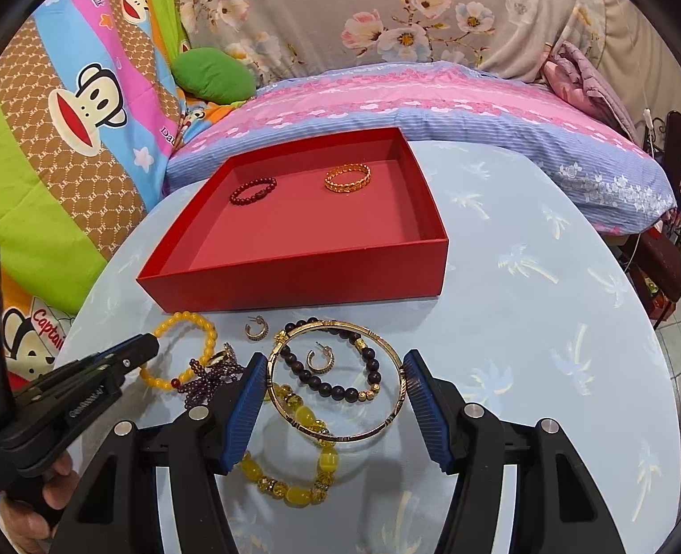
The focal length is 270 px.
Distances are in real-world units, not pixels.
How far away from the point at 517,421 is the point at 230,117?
0.89 metres

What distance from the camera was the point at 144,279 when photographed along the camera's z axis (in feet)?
0.60

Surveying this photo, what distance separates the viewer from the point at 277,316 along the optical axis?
0.20m

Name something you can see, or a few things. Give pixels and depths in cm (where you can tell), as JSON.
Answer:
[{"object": "dark red bead bracelet", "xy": [253, 191]}, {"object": "round table", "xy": [535, 302], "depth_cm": 16.4}, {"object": "gold bangle", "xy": [335, 436]}, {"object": "purple bead bracelet", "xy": [211, 382]}, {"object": "yellow stone bracelet", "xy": [291, 485]}, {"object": "black bead bracelet", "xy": [329, 390]}]

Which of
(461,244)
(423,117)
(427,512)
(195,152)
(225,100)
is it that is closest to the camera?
(427,512)

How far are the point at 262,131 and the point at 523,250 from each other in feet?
1.54

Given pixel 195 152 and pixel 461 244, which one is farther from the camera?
pixel 195 152

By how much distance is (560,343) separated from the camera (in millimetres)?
139

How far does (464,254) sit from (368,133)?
8.16 inches

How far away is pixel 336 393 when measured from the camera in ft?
0.48

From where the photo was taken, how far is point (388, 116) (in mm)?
404

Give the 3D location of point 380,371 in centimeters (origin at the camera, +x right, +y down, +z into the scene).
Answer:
(2.4, 5.6, 15.7)

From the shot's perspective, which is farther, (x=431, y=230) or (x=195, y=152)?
(x=195, y=152)

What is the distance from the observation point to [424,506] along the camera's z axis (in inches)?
3.88

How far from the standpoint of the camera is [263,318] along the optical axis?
7.82 inches

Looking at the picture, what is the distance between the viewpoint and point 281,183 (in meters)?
0.35

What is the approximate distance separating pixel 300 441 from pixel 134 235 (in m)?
0.43

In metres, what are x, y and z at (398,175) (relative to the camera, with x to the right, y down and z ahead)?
(0.069, -0.121, 0.309)
